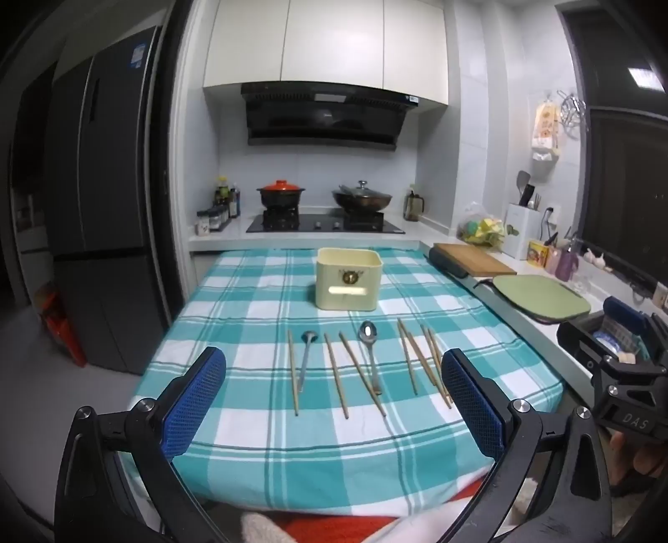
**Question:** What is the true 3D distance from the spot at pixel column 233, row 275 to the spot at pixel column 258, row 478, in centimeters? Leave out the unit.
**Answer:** 66.7

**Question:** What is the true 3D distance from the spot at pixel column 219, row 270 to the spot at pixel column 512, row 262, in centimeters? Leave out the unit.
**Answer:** 120.3

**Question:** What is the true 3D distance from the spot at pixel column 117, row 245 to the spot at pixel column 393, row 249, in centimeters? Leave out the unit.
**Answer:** 128.0

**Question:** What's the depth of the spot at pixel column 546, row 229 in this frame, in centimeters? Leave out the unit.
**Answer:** 87.7

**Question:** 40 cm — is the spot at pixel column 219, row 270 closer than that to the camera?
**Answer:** no

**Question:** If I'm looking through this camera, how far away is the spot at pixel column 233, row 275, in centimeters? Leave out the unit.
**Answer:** 81.4

